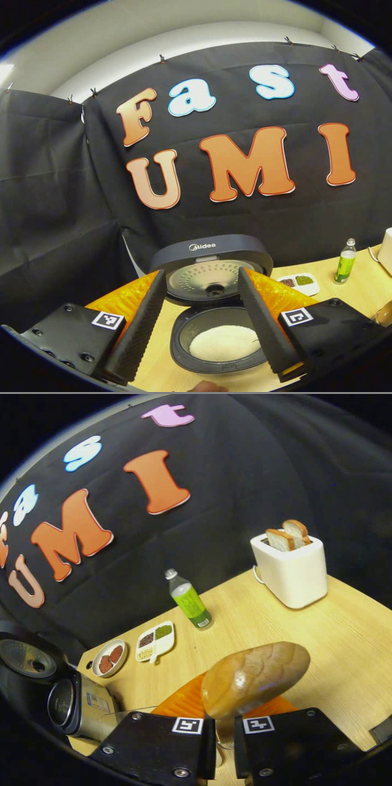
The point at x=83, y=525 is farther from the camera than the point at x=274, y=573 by 167 mm.
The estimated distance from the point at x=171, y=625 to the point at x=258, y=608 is 303 mm.
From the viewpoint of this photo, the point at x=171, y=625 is 592 mm away.
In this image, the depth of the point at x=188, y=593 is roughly 453 mm.
